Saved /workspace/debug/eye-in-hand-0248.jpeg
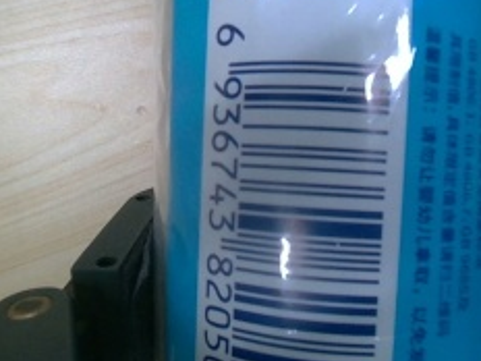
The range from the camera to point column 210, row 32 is 0.063 metres.
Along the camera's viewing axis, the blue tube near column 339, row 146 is 0.058 metres out.
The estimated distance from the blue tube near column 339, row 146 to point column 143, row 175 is 0.142 metres.
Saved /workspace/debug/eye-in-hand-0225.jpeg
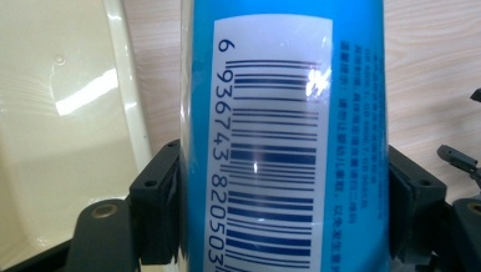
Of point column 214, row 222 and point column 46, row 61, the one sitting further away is point column 46, row 61.
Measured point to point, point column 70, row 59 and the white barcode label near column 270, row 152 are 0.299 metres apart.
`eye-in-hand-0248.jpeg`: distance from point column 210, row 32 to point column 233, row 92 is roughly 0.009 metres
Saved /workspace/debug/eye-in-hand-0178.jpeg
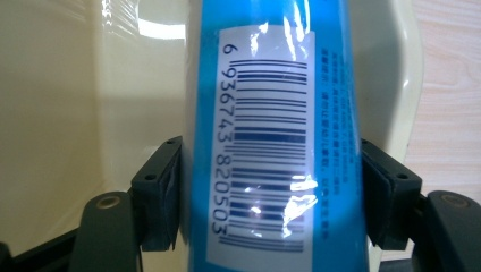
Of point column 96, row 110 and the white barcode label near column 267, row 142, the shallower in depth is the white barcode label near column 267, row 142.
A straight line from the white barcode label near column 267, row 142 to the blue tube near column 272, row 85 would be 0.014 metres long.
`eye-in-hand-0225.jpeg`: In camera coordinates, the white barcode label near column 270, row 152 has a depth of 0.059 metres.
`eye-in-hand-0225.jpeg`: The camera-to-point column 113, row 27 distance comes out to 0.286 metres.
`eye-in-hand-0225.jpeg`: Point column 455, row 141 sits 0.408 metres from the camera.
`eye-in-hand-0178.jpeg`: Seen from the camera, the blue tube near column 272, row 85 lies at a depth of 0.061 metres.
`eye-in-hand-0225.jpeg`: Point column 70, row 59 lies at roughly 0.282 metres from the camera.
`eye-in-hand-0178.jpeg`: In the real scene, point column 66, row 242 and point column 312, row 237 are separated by 0.062 metres, point to point.
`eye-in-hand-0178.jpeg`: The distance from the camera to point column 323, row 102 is 0.064 metres.
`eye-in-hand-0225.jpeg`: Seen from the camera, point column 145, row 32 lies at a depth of 0.294 metres.
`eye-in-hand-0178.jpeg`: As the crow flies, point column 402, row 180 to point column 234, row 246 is 0.049 metres.
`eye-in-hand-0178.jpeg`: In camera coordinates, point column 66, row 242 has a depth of 0.062 metres.
